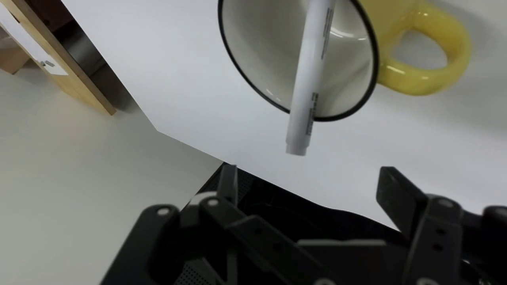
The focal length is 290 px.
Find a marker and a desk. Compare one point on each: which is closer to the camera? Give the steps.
Marker: at (311, 65), depth ≈ 17.4 cm
Desk: at (81, 87), depth ≈ 113.7 cm
Compare the depths: 17.4 < 113.7
Answer: marker
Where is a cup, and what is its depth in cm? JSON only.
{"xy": [265, 51], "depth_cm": 20.3}
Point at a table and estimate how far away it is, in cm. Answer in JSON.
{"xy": [174, 75], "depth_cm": 46.5}
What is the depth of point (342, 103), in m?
0.169
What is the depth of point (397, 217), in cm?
14.0
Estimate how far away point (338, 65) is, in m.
0.210
